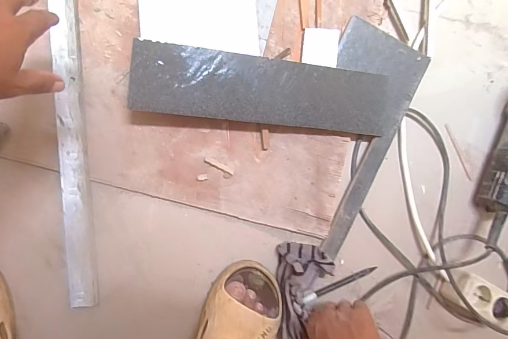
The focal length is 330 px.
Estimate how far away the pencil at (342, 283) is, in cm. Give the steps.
Edge pixels: (303, 303), (374, 266)
Real size across the view ≈ 12.9 cm
Size in pixels = √((374 - 303)² + (303 - 266)²) = 80 px
Depth = focal length · real size / size in pixels = 330 · 12.9 / 80 = 53.2 cm
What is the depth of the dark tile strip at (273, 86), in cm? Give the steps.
Edge pixels: (130, 73), (385, 104)
Real size across the view ≈ 37.3 cm
Size in pixels = √((385 - 130)² + (104 - 73)²) = 257 px
Depth = focal length · real size / size in pixels = 330 · 37.3 / 257 = 47.9 cm
